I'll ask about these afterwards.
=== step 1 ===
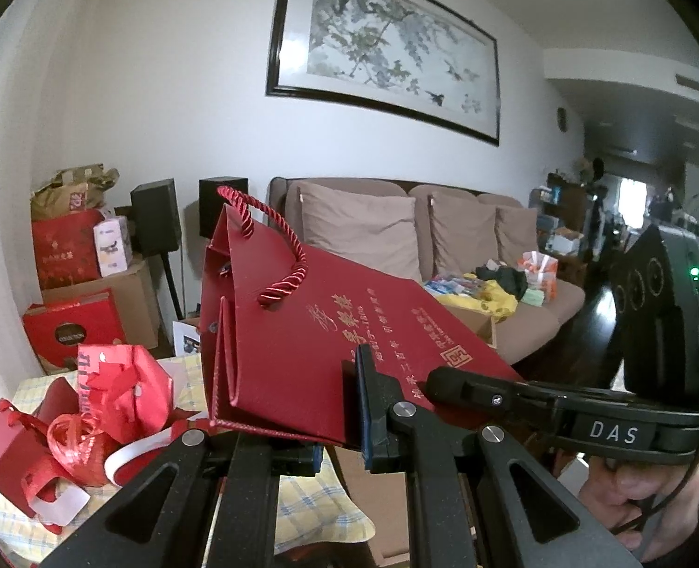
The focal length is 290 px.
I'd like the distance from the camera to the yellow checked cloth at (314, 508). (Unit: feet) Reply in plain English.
0.8 feet.

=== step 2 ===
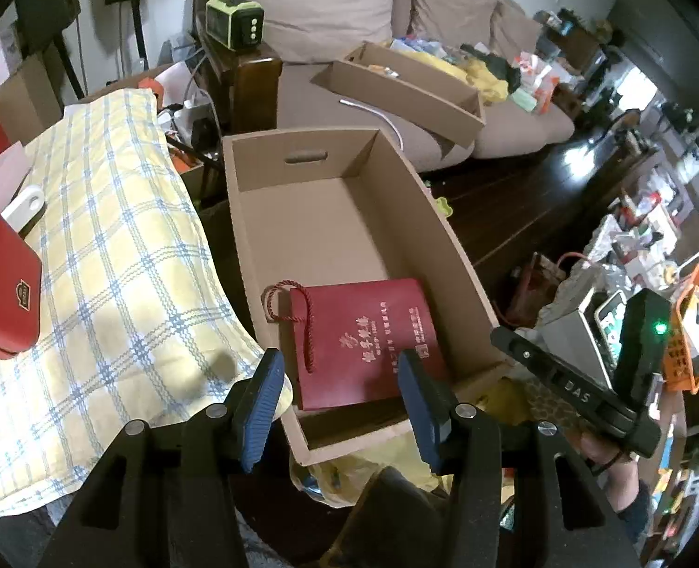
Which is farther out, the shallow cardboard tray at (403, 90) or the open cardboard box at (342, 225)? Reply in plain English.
It would be the shallow cardboard tray.

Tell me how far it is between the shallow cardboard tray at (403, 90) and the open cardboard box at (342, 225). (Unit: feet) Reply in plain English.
Straight line: 1.2 feet.

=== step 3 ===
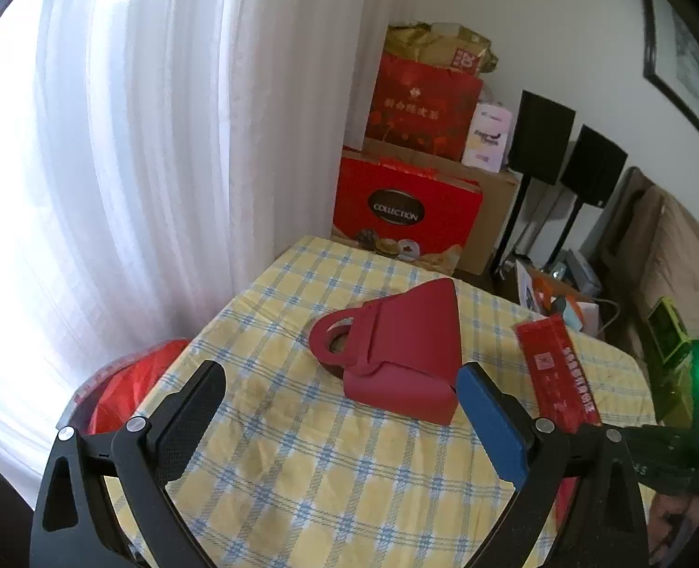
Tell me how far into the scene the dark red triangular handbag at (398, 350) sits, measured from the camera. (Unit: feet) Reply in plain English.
I'd estimate 0.7 feet.

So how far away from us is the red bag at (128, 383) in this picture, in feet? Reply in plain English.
The camera is 0.9 feet from the red bag at (128, 383).

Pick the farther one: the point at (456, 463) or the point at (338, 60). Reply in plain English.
I'd go with the point at (338, 60).

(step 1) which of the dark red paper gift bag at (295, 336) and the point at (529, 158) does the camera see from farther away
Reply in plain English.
The point at (529, 158) is farther.

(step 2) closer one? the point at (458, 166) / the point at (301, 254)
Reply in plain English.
The point at (301, 254), I think.

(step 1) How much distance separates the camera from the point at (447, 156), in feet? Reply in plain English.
Looks like 5.2 feet.

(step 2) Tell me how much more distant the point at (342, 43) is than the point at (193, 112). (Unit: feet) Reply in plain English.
by 0.6 feet

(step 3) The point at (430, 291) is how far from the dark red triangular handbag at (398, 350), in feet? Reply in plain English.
Roughly 0.2 feet in a straight line.

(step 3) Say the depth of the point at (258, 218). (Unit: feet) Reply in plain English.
I'd say 1.1 feet.

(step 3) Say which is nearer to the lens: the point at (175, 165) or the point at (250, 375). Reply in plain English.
The point at (250, 375), it seems.

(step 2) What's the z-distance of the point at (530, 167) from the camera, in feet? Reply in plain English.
4.7 feet from the camera.

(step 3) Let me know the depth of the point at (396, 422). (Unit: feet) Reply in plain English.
Maybe 0.7 feet.

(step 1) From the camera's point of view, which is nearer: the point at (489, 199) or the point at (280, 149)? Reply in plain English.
The point at (280, 149), by the look of it.

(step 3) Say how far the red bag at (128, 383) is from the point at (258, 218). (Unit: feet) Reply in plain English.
Approximately 0.9 feet.

